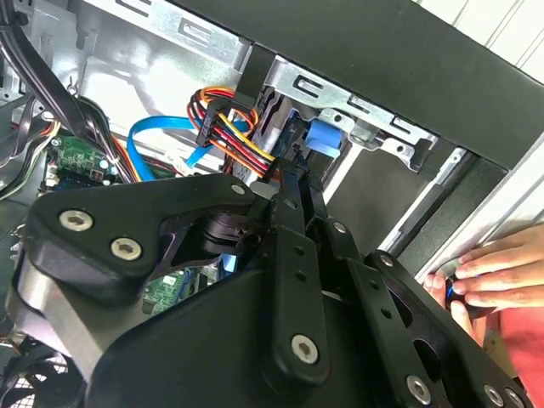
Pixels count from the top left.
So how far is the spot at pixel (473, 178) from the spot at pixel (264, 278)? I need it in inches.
4.9

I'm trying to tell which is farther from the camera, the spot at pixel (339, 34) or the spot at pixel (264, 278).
spot at pixel (339, 34)

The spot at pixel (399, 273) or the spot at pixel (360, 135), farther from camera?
spot at pixel (360, 135)

